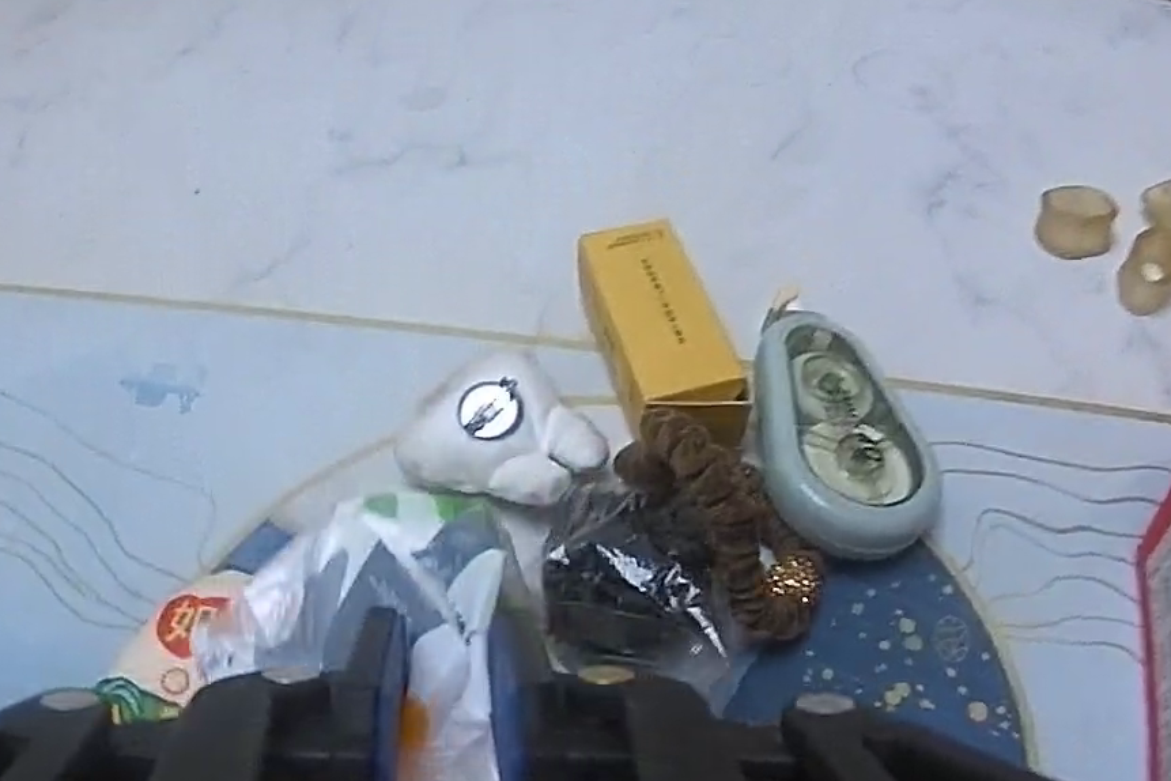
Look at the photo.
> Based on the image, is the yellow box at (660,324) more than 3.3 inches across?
no
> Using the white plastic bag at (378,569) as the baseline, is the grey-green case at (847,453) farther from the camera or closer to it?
farther
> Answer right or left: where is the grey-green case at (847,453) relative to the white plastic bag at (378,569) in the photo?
right
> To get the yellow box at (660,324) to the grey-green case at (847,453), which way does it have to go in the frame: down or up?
down
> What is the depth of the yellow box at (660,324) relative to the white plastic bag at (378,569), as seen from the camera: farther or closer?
farther
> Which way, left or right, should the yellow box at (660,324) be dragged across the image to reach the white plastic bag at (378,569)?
left
